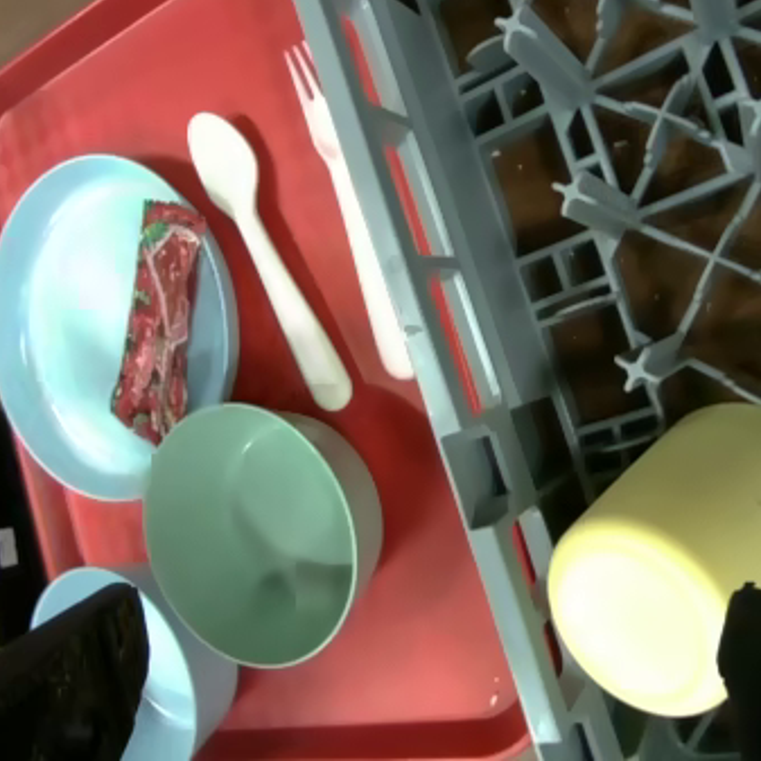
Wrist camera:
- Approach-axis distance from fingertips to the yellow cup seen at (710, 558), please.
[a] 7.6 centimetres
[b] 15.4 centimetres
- [a]
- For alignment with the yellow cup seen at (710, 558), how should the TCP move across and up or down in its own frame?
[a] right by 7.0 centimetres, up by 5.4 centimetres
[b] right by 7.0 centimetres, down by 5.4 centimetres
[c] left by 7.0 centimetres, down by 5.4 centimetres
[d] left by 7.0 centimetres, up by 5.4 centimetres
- [b]
